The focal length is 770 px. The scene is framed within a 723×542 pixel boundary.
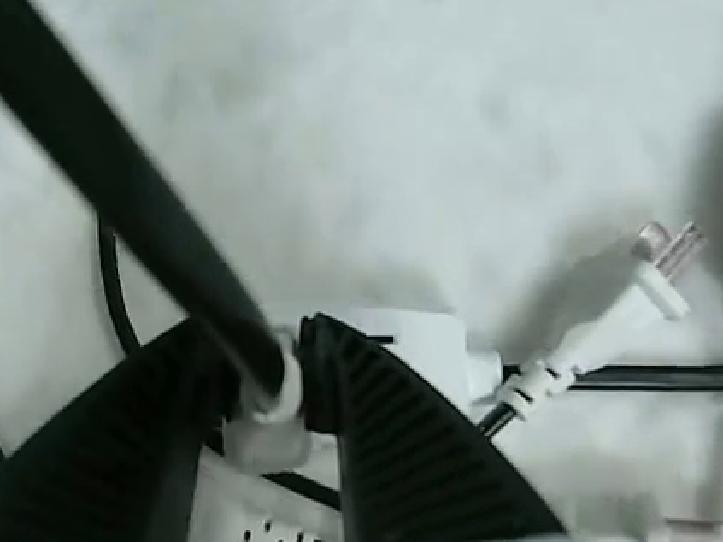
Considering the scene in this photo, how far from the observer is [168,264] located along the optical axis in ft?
0.26

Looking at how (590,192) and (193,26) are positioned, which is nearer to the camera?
(590,192)

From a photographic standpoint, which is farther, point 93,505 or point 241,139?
point 241,139

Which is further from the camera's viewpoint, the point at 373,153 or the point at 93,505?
the point at 373,153

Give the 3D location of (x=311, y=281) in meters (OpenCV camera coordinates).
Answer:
(-0.012, 0.003, 0.191)

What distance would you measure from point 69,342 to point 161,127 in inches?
2.49

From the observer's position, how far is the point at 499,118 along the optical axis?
19.6 cm

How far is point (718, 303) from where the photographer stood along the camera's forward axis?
178 millimetres

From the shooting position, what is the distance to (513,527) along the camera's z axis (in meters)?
0.09

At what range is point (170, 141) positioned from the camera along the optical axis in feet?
0.68

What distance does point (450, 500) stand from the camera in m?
0.09

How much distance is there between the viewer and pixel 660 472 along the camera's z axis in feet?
0.56

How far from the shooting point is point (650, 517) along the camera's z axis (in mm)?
169

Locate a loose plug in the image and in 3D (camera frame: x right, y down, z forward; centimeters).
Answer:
(662,245), at (6.5, -0.6, 17.6)

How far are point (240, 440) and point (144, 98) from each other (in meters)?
0.12

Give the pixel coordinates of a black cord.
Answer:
(40, 101)

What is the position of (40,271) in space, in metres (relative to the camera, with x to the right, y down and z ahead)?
(-0.086, 0.000, 0.201)

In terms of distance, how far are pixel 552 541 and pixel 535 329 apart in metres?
0.10

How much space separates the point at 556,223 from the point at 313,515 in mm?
87
